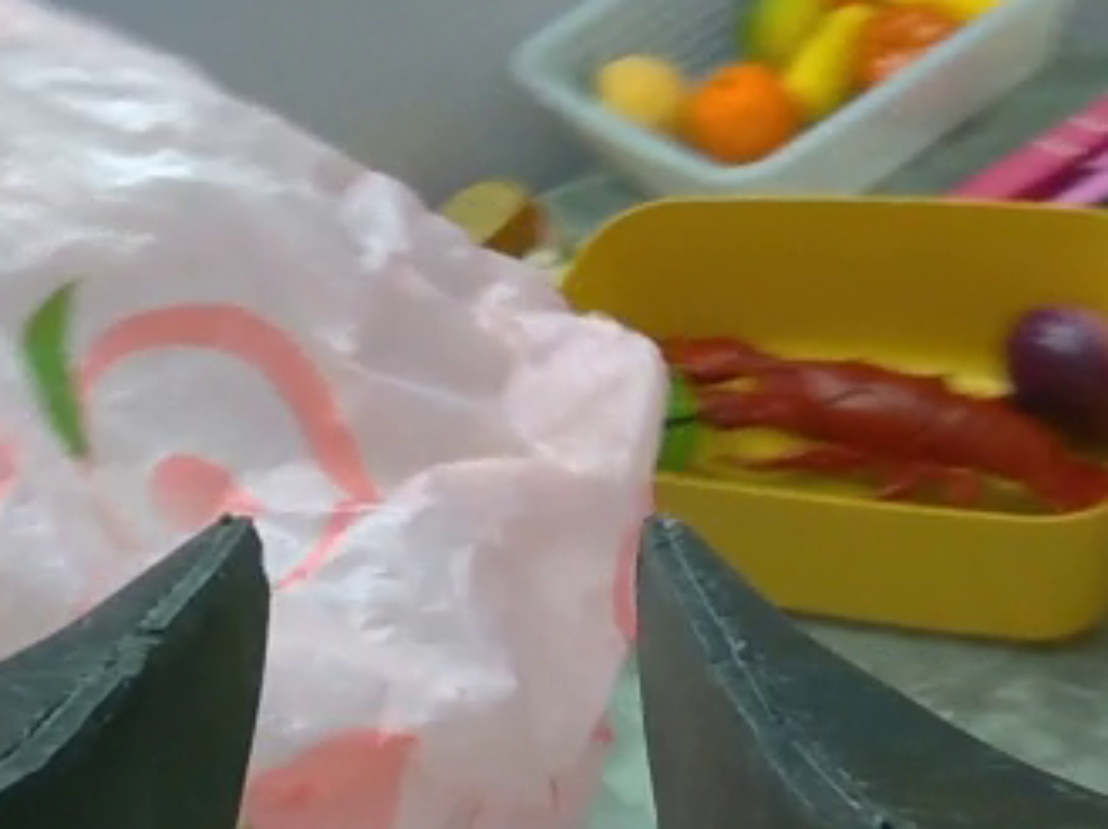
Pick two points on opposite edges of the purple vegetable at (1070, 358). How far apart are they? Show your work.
Actual size: about 6.6 cm
Edge pixels: (1070, 308), (1070, 436)
Apparent size = 436 - 308 = 128 px
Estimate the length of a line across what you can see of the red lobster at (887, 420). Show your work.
Actual size: about 5.5 cm
Edge pixels: (876, 478), (898, 372)
Apparent size = sqrt((898 - 876)^2 + (478 - 372)^2) = 108 px
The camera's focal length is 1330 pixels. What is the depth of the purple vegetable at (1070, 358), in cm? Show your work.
Distance from the camera = focal length * actual size / apparent size = 1330 * 6.6 / 128 = 68.6 cm
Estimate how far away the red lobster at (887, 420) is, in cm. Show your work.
Distance from the camera = focal length * actual size / apparent size = 1330 * 5.5 / 108 = 67.7 cm
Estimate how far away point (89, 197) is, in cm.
25.6
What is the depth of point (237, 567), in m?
0.131
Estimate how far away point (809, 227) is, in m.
0.735
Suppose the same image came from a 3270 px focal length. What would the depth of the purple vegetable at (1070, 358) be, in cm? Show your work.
Distance from the camera = focal length * actual size / apparent size = 3270 * 6.6 / 128 = 168.6 cm
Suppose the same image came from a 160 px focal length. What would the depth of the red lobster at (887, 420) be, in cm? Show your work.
Distance from the camera = focal length * actual size / apparent size = 160 * 5.5 / 108 = 8.1 cm
